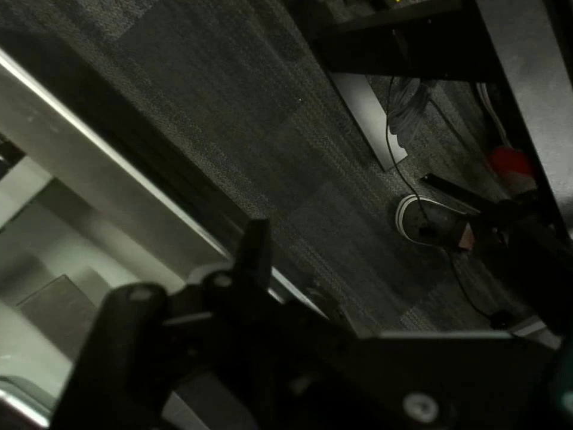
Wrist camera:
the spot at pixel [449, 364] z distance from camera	3 in
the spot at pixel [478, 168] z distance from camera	51 in
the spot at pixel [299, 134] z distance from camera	44 in
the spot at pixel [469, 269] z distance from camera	55 in
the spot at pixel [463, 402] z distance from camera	3 in
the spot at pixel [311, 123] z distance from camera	43 in
